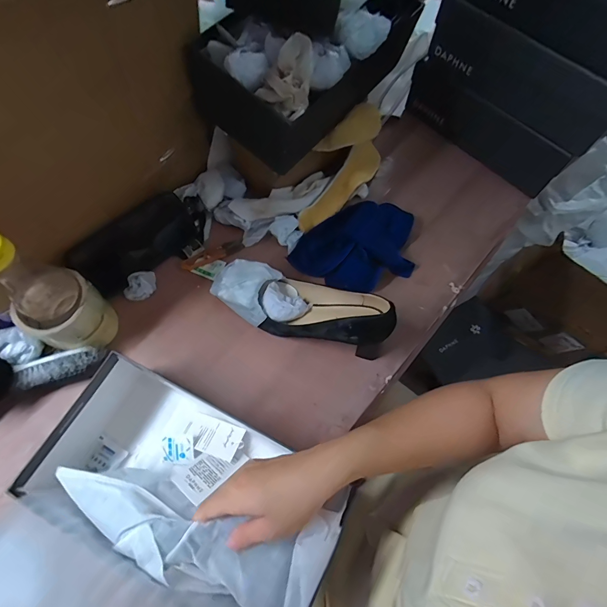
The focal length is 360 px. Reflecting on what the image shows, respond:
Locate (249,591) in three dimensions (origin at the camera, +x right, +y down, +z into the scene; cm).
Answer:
(-4.9, 26.0, 32.2)

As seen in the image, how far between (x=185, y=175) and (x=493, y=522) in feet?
1.81

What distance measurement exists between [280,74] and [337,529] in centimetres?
45.4

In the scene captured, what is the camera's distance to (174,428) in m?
0.43

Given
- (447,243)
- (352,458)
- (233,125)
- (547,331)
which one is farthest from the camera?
(547,331)

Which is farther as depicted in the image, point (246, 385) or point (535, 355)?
point (535, 355)

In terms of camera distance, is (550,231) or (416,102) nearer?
(416,102)

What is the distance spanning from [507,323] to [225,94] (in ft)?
3.68

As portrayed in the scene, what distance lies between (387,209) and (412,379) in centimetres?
71.4

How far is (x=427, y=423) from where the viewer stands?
34.0 cm

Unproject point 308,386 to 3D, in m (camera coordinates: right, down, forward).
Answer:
(0.007, 0.109, 0.468)

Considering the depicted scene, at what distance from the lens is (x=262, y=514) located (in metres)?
0.29

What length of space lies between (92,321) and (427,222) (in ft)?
1.64

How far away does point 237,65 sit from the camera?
0.39 m

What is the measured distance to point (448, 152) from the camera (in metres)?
0.66

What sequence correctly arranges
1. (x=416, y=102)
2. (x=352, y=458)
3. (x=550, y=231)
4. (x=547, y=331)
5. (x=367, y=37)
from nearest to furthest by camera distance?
(x=352, y=458) < (x=367, y=37) < (x=416, y=102) < (x=550, y=231) < (x=547, y=331)

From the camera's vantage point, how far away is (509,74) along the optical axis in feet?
1.79

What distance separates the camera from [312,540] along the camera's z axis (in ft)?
0.98

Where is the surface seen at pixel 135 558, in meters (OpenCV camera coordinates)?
(-0.153, 0.232, 0.323)

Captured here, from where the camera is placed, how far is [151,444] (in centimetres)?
43.7

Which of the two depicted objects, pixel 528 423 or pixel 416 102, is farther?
pixel 416 102

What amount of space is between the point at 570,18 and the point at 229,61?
0.53m

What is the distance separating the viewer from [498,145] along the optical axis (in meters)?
0.63
